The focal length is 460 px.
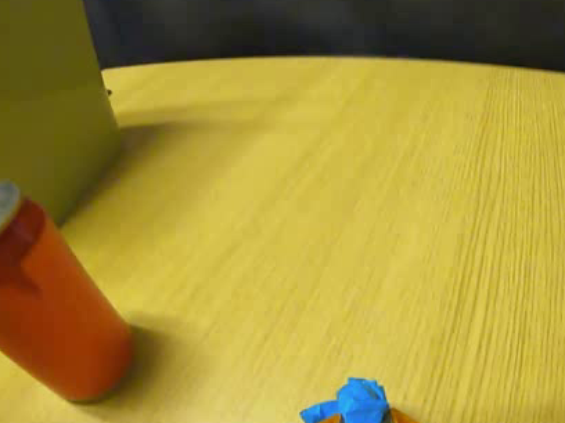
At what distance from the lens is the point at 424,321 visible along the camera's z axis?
212mm

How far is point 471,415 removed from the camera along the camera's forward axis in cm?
16.3

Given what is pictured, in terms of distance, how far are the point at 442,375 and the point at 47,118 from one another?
1.121 feet

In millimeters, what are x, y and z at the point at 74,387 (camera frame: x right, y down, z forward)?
(-107, 95, 194)

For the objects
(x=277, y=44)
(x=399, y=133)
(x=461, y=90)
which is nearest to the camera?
(x=399, y=133)

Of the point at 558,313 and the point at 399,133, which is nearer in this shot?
the point at 558,313

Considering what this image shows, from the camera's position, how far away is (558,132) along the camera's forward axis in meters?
0.349

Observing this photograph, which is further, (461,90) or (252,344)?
(461,90)

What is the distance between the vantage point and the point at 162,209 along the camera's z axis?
0.341 metres

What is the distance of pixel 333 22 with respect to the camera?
2.210 feet

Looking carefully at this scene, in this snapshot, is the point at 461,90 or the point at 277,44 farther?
the point at 277,44

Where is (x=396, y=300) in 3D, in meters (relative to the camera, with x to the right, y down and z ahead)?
(0.059, 0.052, 0.228)

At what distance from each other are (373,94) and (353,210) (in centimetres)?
22.1

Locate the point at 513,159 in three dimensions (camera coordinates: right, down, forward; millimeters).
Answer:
(177, -50, 321)

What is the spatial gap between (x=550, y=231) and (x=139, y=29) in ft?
2.796

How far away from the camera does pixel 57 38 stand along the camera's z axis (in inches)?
12.55

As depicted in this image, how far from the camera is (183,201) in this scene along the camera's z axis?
34.5 cm

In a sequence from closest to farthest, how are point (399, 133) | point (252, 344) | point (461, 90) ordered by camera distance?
point (252, 344)
point (399, 133)
point (461, 90)

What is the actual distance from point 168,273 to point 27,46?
226 millimetres

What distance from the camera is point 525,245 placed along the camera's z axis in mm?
242

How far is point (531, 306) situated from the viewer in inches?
8.06

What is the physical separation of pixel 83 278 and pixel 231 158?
0.216m

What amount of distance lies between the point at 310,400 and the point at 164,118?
414 millimetres
